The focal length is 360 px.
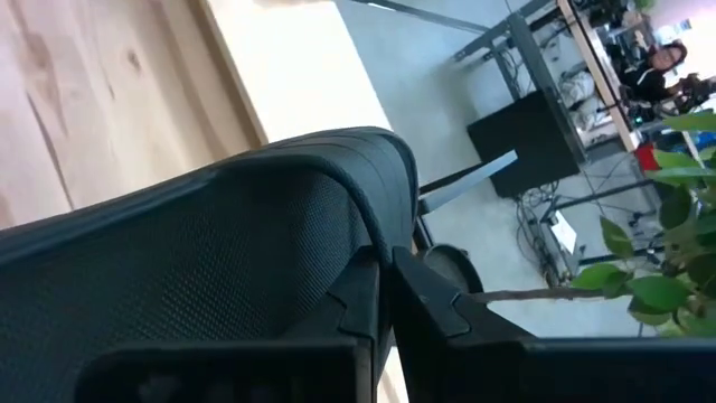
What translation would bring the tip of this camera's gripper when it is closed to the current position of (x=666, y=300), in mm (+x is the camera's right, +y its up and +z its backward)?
(169, -41, -100)

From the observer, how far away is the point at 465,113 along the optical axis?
2.74 m

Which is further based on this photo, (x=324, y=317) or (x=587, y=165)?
(x=587, y=165)

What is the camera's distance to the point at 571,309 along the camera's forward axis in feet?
9.21

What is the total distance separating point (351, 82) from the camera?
1.521 feet

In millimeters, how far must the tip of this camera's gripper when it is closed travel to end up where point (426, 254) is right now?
270

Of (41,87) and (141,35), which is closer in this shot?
(41,87)

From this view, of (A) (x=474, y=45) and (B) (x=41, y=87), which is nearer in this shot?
(B) (x=41, y=87)

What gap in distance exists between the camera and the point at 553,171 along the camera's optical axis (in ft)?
7.65

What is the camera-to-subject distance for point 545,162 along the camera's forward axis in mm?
2345

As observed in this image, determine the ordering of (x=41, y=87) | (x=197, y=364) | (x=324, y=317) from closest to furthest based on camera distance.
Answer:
1. (x=197, y=364)
2. (x=324, y=317)
3. (x=41, y=87)

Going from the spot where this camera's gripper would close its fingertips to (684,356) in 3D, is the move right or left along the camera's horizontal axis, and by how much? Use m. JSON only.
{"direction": "right", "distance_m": 0.022}

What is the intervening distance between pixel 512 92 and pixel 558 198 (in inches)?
36.80

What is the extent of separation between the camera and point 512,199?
9.166 ft

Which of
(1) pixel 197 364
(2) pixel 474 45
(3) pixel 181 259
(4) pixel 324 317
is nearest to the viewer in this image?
(1) pixel 197 364

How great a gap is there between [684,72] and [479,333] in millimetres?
3690

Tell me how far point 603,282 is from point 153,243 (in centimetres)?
28.2

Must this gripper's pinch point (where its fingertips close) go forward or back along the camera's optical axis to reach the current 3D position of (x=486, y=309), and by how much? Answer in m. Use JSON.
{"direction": "back", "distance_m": 0.040}

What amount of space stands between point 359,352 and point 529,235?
308.3 cm

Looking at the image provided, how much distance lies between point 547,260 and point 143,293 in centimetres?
318.4

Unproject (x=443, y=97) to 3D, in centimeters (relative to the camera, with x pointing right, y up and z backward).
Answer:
(62.2, 71.2, -259.2)

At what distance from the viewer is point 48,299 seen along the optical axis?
7.5cm

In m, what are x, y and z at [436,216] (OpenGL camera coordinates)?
(0.461, -0.105, -2.087)

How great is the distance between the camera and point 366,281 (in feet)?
0.26

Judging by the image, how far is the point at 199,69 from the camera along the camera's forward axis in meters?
0.37

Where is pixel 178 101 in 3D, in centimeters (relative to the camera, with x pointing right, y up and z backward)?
(-17.0, 9.3, -34.8)

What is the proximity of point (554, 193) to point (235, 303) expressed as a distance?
3271mm
